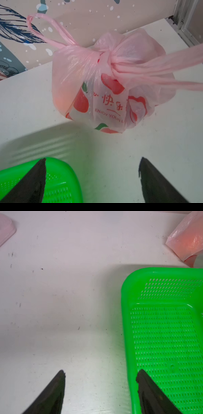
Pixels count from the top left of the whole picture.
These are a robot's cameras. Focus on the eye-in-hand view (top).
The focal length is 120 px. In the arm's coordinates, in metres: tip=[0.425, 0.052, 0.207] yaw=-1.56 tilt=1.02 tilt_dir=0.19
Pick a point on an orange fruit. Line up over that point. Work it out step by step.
Orange fruit: at (63, 102)
Going straight down, the gripper lands at: (117, 169)
Error right in the picture ≈ -0.102 m
Error up in the picture ≈ 0.122 m
Picture right, in the arm's axes = (cos(yaw), sin(yaw)) = (cos(-1.56), sin(-1.56)) = (0.011, -1.000)
Picture up, in the arm's axes = (-sin(yaw), cos(yaw)) = (1.000, 0.011)
Move = error right * picture right + error up * picture up = -0.102 * (0.011, -1.000) + 0.122 * (1.000, 0.011) = (0.121, 0.103) m
Target = tip + move = (0.425, 0.052) + (0.121, 0.103) = (0.546, 0.155) m
Length of the move = sqrt(0.121^2 + 0.103^2) = 0.159 m
Lined up before the move (within 0.02 m)? 0.159 >= 0.02, so no
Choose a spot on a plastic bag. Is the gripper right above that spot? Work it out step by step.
Plastic bag: at (108, 84)
Going straight down, the gripper lands at: (117, 169)
Error right in the picture ≈ 0.009 m (as if seen from straight overhead; perspective puts the point's pixel left of the landing spot)
Error up in the picture ≈ 0.105 m
Picture right, in the arm's axes = (cos(yaw), sin(yaw)) = (cos(-1.56), sin(-1.56)) = (0.011, -1.000)
Picture up, in the arm's axes = (-sin(yaw), cos(yaw)) = (1.000, 0.011)
Move = error right * picture right + error up * picture up = 0.009 * (0.011, -1.000) + 0.105 * (1.000, 0.011) = (0.105, -0.008) m
Target = tip + move = (0.425, 0.052) + (0.105, -0.008) = (0.530, 0.044) m
Length of the move = sqrt(0.105^2 + (-0.008)^2) = 0.105 m
Lined up (within 0.02 m)? 0.105 >= 0.02, so no
